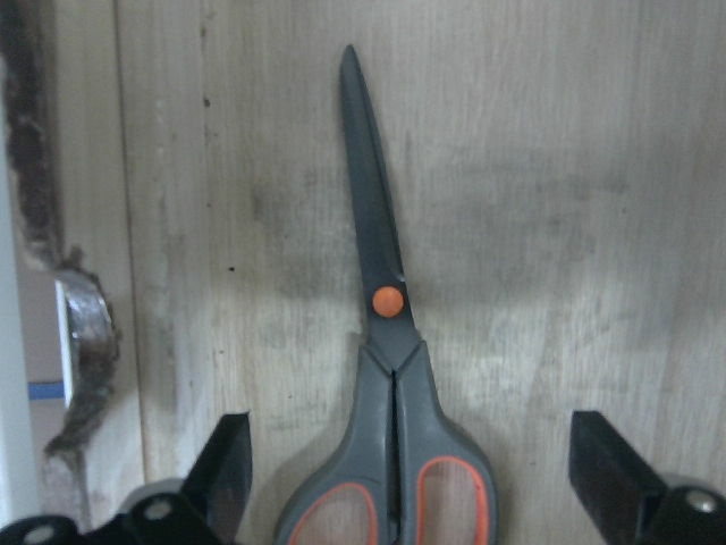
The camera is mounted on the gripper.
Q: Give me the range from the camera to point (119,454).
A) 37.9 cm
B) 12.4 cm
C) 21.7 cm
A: B) 12.4 cm
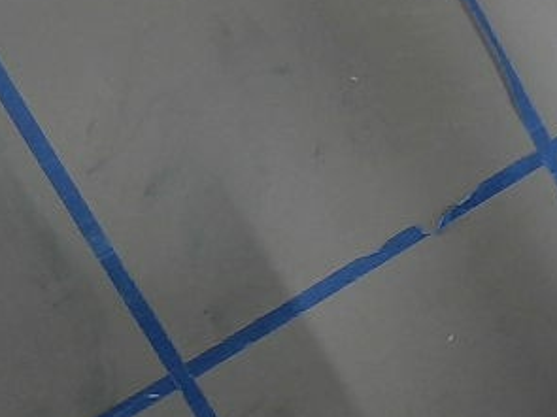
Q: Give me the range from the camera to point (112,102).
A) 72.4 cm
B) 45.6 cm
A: B) 45.6 cm
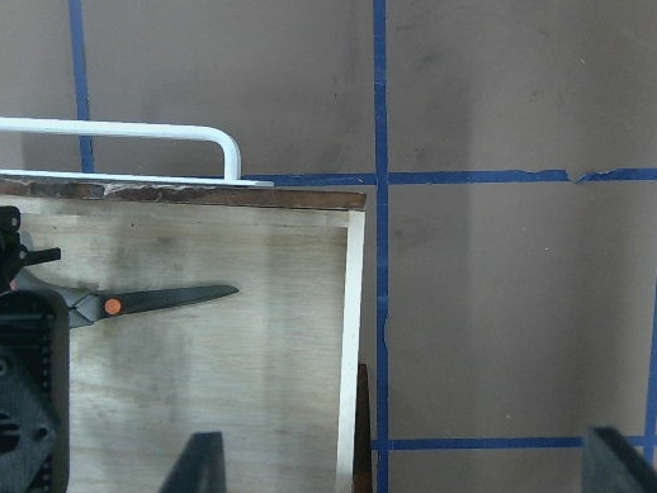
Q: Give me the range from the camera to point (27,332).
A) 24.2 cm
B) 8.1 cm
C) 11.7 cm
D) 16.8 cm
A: A) 24.2 cm
